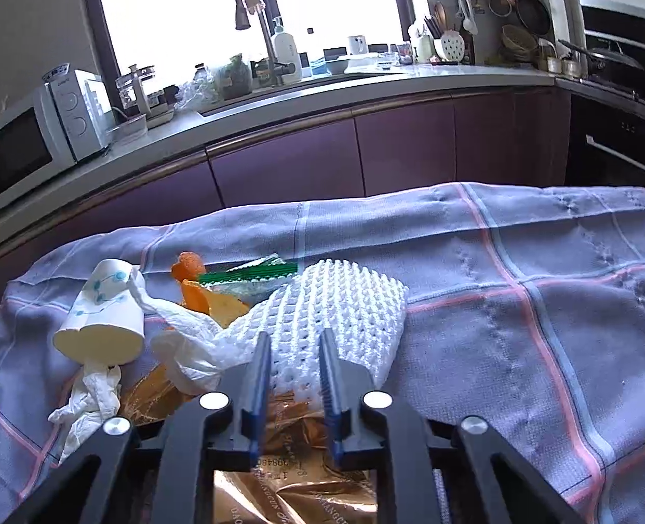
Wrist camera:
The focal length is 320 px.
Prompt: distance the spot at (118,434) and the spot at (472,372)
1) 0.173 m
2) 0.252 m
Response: 1

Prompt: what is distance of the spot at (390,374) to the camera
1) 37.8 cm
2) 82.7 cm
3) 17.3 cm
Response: 3

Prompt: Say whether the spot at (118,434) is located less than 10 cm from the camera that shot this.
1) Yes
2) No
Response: 1

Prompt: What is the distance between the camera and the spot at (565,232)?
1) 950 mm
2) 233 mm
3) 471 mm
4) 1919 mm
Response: 2

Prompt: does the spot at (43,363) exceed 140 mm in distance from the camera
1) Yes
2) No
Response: 1

